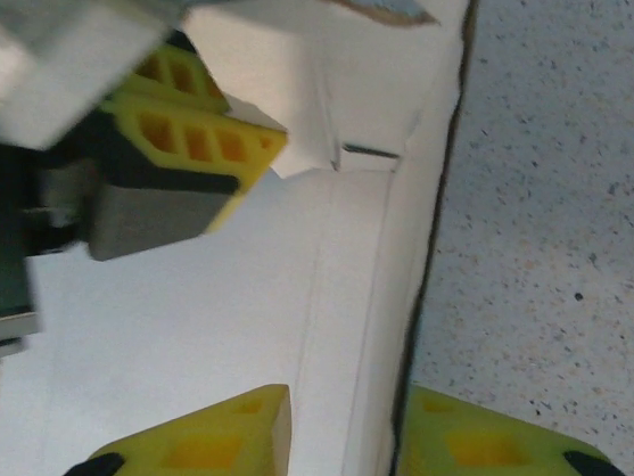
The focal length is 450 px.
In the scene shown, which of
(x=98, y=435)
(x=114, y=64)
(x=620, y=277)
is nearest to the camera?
(x=114, y=64)

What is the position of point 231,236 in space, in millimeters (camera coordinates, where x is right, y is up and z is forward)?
(-42, 1, 220)

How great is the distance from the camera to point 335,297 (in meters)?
0.211

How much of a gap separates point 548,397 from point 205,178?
0.175 meters

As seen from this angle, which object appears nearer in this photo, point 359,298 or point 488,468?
point 488,468

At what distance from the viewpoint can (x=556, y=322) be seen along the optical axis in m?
0.193

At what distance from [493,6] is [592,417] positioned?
7.49 inches

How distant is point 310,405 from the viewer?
211 mm

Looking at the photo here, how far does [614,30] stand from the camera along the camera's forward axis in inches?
7.56

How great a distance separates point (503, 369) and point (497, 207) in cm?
7.3

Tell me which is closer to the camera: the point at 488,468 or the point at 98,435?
the point at 488,468

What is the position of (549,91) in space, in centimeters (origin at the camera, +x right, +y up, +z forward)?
(10.5, 6.6, 19.6)

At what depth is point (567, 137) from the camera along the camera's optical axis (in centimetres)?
19.4

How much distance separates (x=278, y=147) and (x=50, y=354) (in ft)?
0.592

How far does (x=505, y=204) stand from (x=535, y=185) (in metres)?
0.016

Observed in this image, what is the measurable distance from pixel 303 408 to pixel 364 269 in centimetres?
7.3

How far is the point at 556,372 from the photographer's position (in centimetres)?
19.3

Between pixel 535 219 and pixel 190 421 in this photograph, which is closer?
pixel 190 421

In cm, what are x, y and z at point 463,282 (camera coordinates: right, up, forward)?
(6.7, -2.0, 20.1)

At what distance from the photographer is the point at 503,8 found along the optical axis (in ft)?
0.657

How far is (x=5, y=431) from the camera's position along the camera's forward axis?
0.784ft

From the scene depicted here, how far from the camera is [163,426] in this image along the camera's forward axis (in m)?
0.072

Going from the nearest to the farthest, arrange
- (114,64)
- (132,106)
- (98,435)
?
(114,64)
(132,106)
(98,435)
